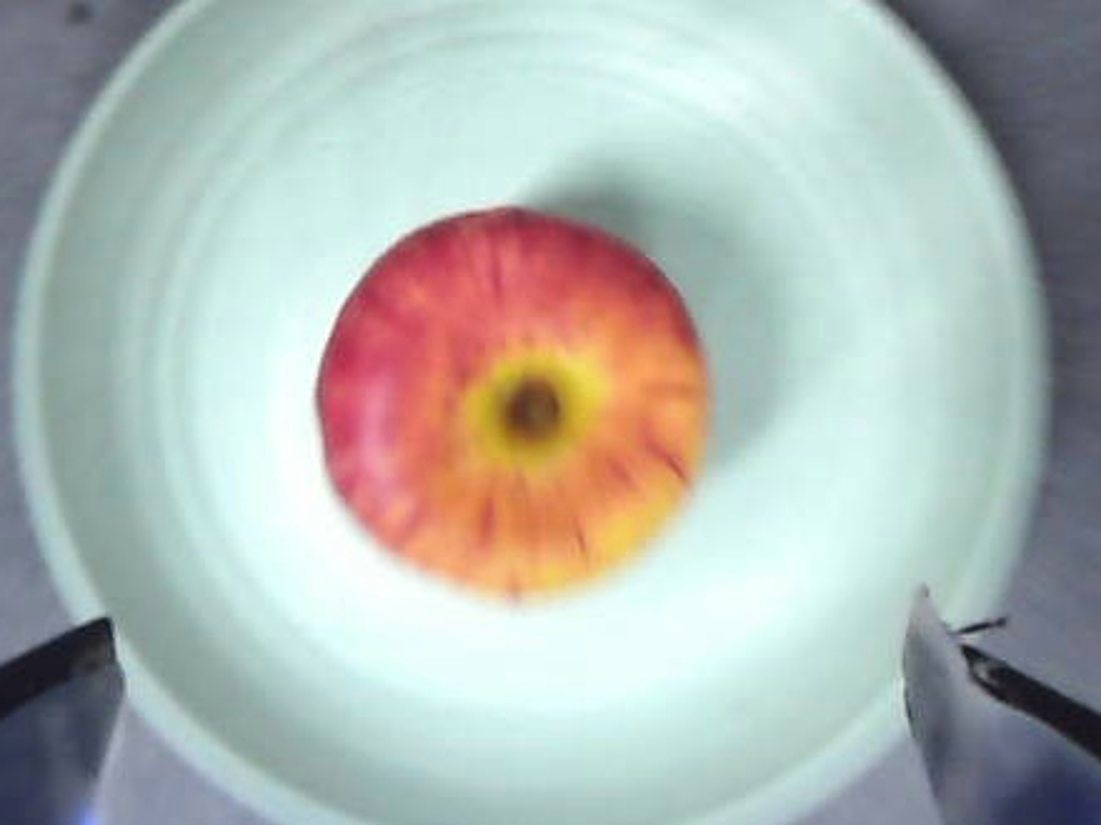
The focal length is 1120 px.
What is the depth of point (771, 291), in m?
0.234
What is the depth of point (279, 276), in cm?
24.0
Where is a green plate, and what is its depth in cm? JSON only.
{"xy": [614, 51], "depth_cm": 22.6}
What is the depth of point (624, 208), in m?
0.238
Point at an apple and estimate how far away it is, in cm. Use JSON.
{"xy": [514, 388], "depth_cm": 18.0}
